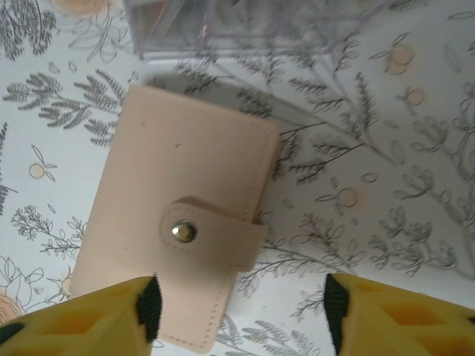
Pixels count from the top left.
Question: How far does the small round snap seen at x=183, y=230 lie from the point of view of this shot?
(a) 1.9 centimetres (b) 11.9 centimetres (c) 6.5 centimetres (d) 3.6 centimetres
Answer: (b)

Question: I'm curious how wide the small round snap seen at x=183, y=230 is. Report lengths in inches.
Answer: 0.4 inches

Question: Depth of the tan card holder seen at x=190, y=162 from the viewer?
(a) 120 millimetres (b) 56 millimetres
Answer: (a)

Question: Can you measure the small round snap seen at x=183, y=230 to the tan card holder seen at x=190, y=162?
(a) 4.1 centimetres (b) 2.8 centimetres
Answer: (b)

